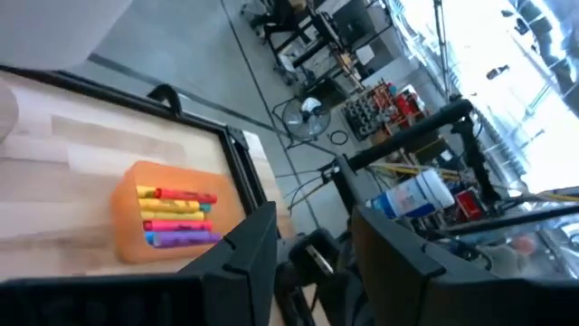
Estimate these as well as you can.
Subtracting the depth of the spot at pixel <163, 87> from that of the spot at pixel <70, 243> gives -0.270 meters.
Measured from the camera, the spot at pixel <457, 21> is 3.828 meters away.
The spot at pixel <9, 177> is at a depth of 0.325 meters.
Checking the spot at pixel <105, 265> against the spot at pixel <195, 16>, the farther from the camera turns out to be the spot at pixel <195, 16>.
